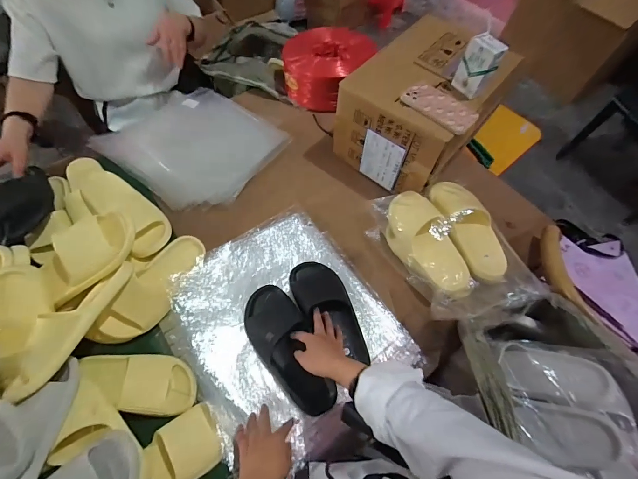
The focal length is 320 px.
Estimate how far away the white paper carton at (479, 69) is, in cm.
67.2
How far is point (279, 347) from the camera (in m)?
0.600
